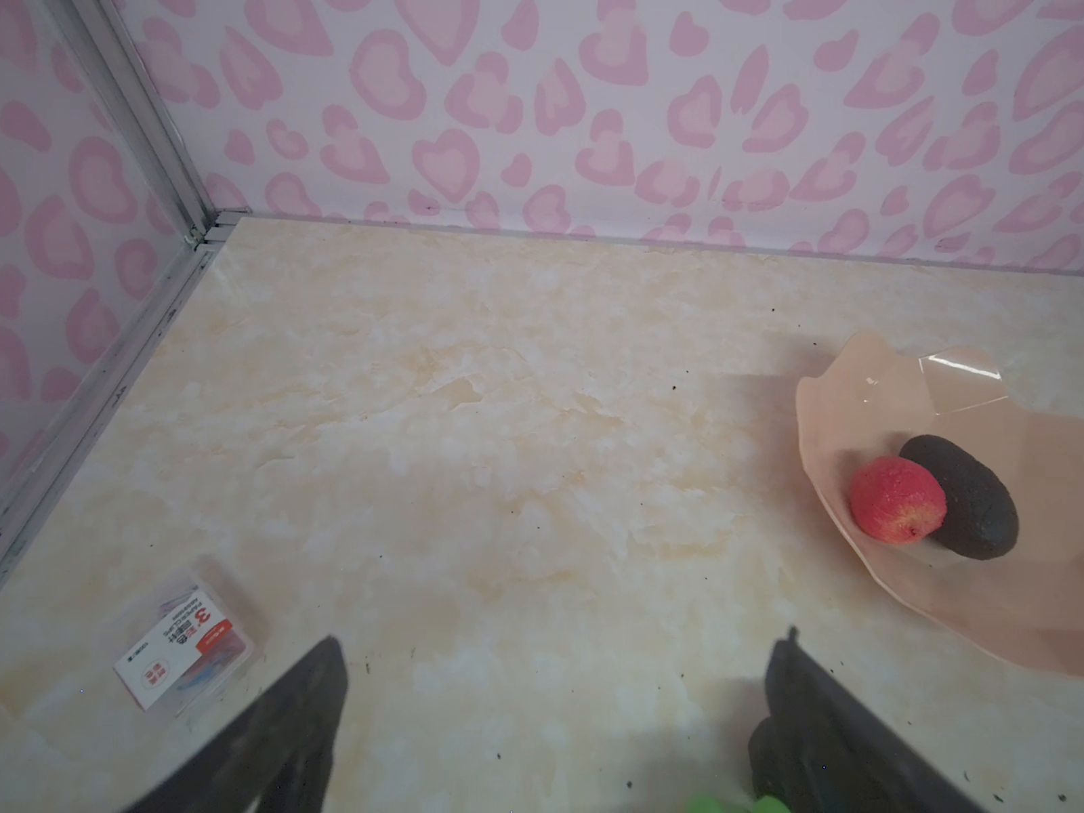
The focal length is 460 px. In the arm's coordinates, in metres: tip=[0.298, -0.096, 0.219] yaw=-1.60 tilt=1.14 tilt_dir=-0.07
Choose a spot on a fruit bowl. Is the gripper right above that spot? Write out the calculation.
Fruit bowl: at (1063, 605)
Going straight down, the gripper lands at: (512, 750)
Gap right in the image ~ 0.359 m
Gap up in the image ~ 0.071 m
Image right, in the arm's axes = (cos(yaw), sin(yaw)) = (cos(-1.60), sin(-1.60)) = (-0.029, -1.000)
Image up, in the arm's axes = (-sin(yaw), cos(yaw)) = (1.000, -0.029)
Move = gap right * image right + gap up * image up = 0.359 * (-0.029, -1.000) + 0.071 * (1.000, -0.029) = (0.061, -0.361) m
Target = tip + move = (0.298, -0.096) + (0.061, -0.361) = (0.359, -0.457) m
Distance to move = sqrt(0.061**2 + (-0.361)**2) = 0.366 m
Lined up (within 0.02 m)? 0.366 >= 0.02, so no
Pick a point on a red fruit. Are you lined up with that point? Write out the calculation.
Red fruit: at (895, 492)
Going straight down, the gripper lands at: (512, 750)
Gap right in the image ~ 0.254 m
Gap up in the image ~ 0.130 m
Image right, in the arm's axes = (cos(yaw), sin(yaw)) = (cos(-1.60), sin(-1.60)) = (-0.029, -1.000)
Image up, in the arm's axes = (-sin(yaw), cos(yaw)) = (1.000, -0.029)
Move = gap right * image right + gap up * image up = 0.254 * (-0.029, -1.000) + 0.130 * (1.000, -0.029) = (0.123, -0.258) m
Target = tip + move = (0.298, -0.096) + (0.123, -0.258) = (0.421, -0.354) m
Distance to move = sqrt(0.123**2 + (-0.258)**2) = 0.286 m
Lined up (within 0.02 m)? 0.286 >= 0.02, so no
